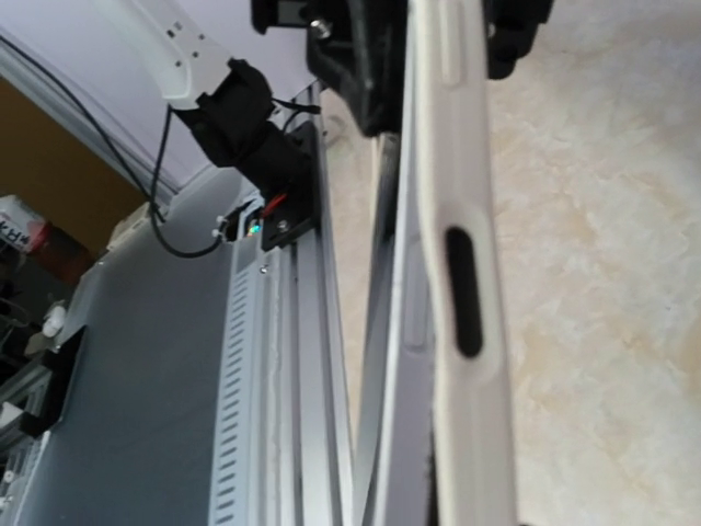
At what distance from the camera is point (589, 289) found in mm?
297

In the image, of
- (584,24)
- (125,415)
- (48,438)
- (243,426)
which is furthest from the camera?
(48,438)

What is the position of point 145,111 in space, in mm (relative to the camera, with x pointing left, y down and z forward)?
(291, -221, 772)

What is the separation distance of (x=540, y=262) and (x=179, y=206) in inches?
23.91

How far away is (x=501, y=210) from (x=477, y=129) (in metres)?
0.309

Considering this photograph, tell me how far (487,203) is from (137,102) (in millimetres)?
785

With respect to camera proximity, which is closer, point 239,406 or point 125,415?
point 239,406

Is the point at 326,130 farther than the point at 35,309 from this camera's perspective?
No

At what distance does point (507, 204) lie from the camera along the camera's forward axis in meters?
0.378

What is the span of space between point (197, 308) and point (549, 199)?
37.5 cm

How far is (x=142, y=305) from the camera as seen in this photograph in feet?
2.230

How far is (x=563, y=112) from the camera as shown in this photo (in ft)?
1.299

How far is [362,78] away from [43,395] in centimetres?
77.1

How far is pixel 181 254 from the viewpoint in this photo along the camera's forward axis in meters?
0.632

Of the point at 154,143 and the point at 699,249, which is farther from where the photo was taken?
the point at 154,143

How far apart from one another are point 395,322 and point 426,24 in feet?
0.157

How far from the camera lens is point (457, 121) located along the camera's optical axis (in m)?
0.083

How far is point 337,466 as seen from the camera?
1.108 feet

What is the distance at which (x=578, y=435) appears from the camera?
0.831ft

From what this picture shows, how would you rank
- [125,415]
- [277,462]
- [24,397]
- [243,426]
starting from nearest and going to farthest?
[277,462]
[243,426]
[125,415]
[24,397]

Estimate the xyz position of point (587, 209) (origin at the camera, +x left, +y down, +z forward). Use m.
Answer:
(-0.151, -0.033, 0.330)

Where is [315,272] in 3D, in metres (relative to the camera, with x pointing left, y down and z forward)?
(0.025, 0.008, 0.479)

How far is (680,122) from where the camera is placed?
0.319 meters
